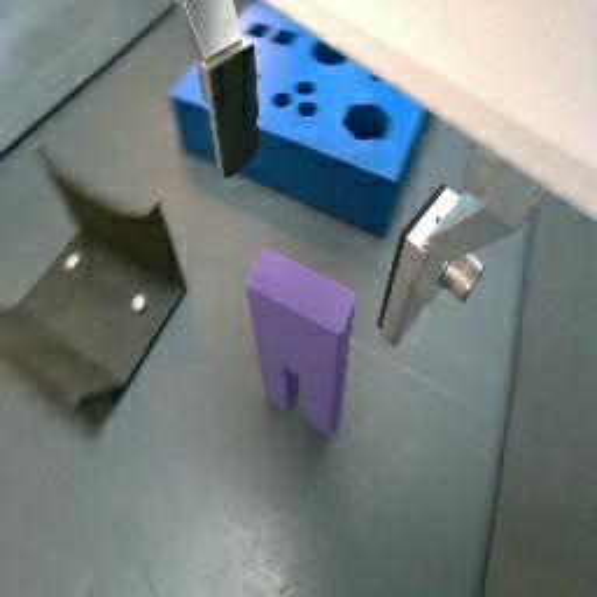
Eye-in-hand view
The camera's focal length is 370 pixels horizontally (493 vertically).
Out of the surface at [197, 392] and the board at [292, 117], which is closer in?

surface at [197, 392]

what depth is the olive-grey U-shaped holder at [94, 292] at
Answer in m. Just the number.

0.301

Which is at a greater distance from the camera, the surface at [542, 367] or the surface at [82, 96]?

surface at [82, 96]

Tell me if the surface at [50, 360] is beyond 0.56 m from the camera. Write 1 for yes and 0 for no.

0

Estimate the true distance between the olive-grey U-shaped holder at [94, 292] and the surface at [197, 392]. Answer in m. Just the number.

0.115

